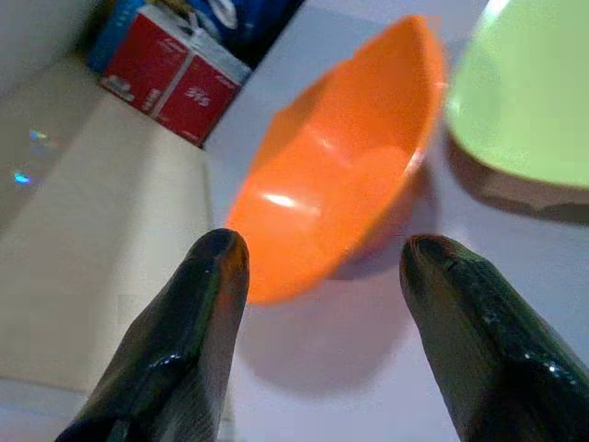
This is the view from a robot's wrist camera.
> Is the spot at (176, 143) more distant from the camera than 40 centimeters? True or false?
true
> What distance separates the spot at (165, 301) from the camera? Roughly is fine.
7 centimeters
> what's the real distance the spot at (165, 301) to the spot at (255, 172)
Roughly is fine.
26 centimeters
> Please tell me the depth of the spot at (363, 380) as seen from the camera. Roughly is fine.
18 centimeters
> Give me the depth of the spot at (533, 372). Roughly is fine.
6 centimeters
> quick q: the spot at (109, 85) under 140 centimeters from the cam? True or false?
true
